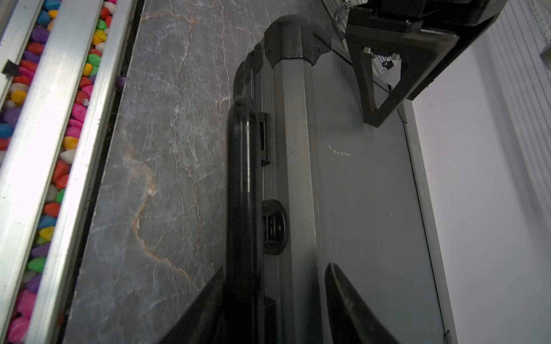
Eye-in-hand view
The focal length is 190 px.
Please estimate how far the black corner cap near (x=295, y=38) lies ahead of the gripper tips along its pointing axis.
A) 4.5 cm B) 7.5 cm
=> B) 7.5 cm
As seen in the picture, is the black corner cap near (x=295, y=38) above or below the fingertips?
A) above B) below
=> A) above
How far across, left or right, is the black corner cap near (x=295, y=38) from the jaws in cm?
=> right by 1.0 cm
